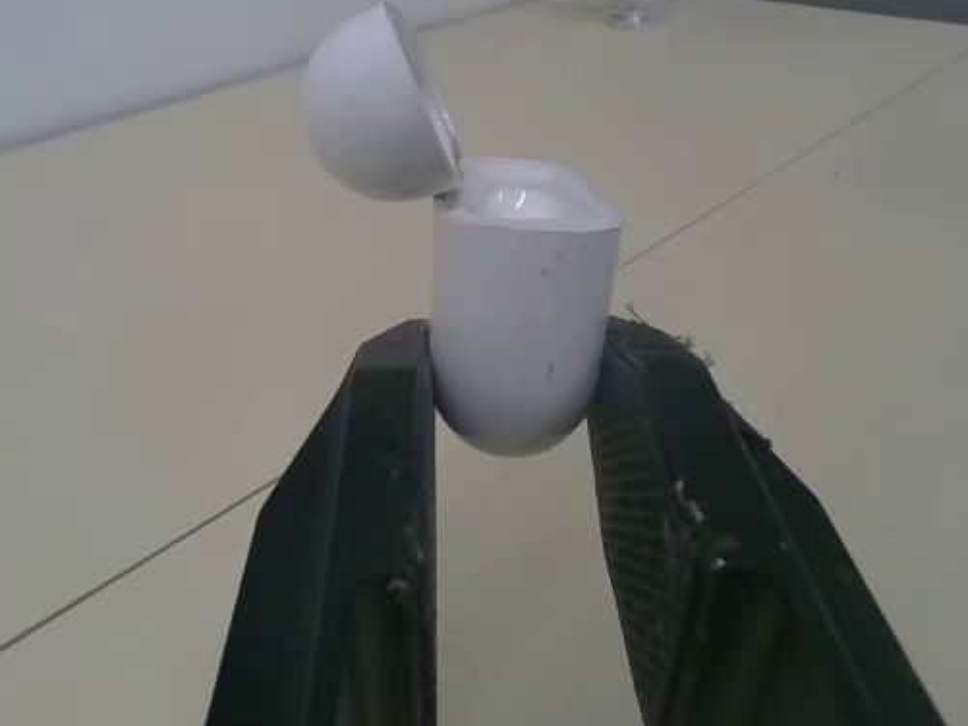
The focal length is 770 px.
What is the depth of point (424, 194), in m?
0.082
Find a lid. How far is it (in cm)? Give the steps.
Pixel: (381, 134)
Edge pixels: (340, 27), (406, 198)
Apparent size = √((406 − 340)² + (198 − 27)²) = 183 px
True size ≈ 1.9 cm
Depth = focal length × true size / apparent size = 770 × 1.9 / 183 = 8.0 cm
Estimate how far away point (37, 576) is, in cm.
22.2
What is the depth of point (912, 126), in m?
0.459
